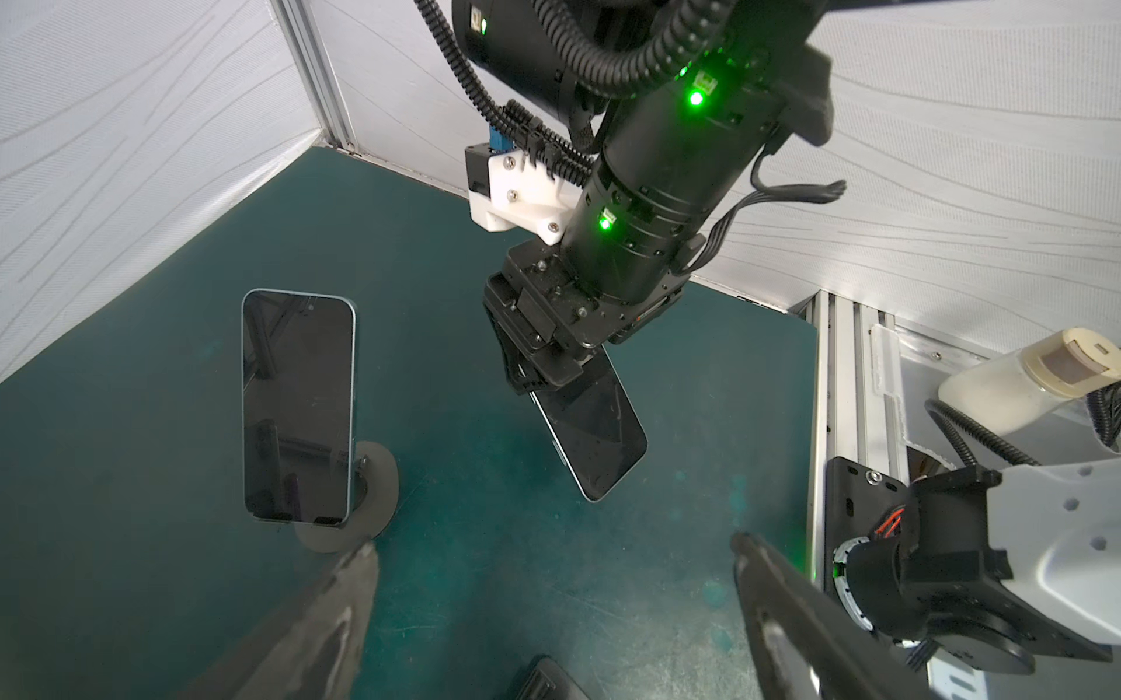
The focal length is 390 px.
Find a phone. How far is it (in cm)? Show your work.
Location: (298, 326)
Endpoints: (295, 521), (299, 292)
Apparent size = sqrt((299 - 295)^2 + (521 - 292)^2) = 229 px
Real size: about 14.5 cm
Depth = focal length * real size / apparent size = 390 * 14.5 / 229 = 24.7 cm
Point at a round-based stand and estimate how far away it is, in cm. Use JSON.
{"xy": [375, 465], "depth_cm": 34.2}
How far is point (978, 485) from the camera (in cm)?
24.0
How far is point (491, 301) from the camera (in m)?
0.22
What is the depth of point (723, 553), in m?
0.33
